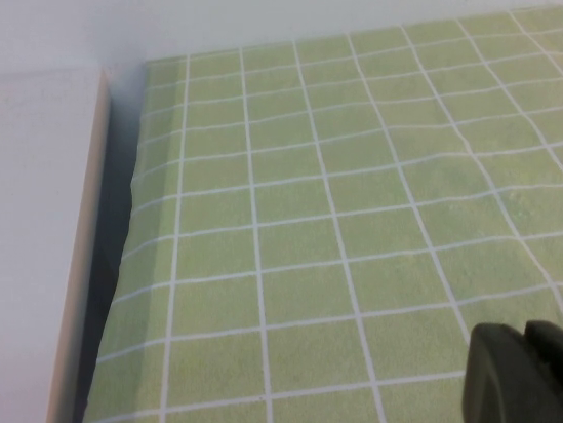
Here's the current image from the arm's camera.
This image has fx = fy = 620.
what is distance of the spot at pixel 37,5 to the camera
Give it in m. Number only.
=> 0.608
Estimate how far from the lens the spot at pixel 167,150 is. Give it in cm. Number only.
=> 52.6
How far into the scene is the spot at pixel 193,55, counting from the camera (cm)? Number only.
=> 65.9
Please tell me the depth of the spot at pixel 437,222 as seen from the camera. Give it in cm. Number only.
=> 40.9
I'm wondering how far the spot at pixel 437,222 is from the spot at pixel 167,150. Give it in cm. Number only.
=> 23.9
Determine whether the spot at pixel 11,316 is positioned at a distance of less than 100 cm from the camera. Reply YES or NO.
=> YES
